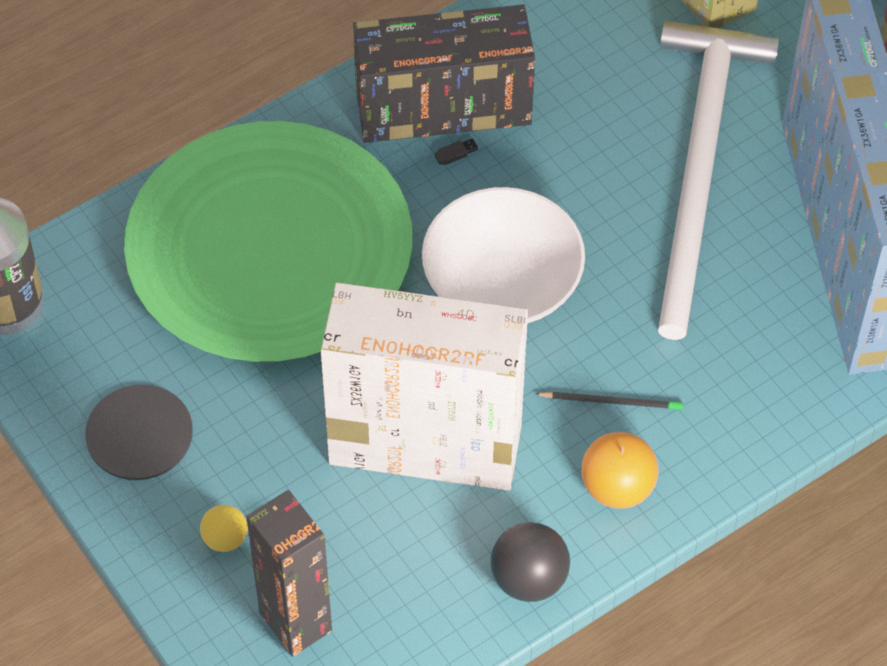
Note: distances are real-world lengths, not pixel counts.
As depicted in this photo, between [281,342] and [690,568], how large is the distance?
1096 mm

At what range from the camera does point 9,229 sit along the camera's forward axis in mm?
2225

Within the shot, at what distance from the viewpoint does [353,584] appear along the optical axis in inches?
86.54

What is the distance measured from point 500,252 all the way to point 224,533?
1.261 feet

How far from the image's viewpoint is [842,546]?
10.754ft

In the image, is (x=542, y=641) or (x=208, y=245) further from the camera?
(x=208, y=245)

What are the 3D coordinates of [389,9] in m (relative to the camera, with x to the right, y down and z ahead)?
(-0.078, -0.464, 3.724)

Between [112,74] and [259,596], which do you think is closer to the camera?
[259,596]

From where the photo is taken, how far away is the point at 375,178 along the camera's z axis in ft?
7.855

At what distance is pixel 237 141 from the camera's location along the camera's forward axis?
241.7 centimetres

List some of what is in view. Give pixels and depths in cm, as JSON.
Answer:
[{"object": "box", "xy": [290, 572], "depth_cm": 203.6}]

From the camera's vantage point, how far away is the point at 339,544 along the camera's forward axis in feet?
7.277

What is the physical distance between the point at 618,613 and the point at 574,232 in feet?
3.284

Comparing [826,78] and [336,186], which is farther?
[336,186]

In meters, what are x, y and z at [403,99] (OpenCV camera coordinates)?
(-0.037, -0.214, 2.386)

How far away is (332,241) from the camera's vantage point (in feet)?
7.790

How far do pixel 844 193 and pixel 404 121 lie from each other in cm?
42.7

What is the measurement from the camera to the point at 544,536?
2.151 metres
